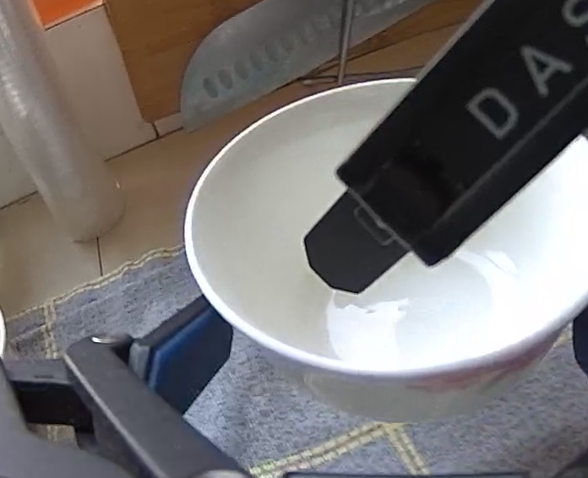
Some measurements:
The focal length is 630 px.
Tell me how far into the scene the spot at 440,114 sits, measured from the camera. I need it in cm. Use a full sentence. The camera is separated from the spot at 440,114 by 7.3 centimetres.
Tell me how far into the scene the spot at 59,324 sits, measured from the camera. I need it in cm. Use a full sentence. Along the camera's viewing axis, the spot at 59,324 is 32.5 centimetres out.
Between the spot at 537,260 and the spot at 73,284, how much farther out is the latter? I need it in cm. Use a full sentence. The depth gap between the spot at 537,260 and the farther spot at 73,284 is 20.1 centimetres.
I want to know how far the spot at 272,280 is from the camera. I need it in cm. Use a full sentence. Looking through the camera, the spot at 272,280 is about 16.2 centimetres away.
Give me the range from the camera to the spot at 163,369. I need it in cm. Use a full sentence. From the lens, the spot at 163,369 is about 11.5 centimetres away.
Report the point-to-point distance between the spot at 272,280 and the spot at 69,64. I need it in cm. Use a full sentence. Taking depth into account, the spot at 272,280 and the spot at 69,64 are 30.0 centimetres apart.
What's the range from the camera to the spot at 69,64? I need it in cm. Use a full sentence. The spot at 69,64 appears at a camera distance of 39.3 centimetres.
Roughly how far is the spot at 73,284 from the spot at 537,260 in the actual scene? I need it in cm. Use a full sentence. Taking depth into account, the spot at 73,284 and the spot at 537,260 are 27.9 centimetres apart.
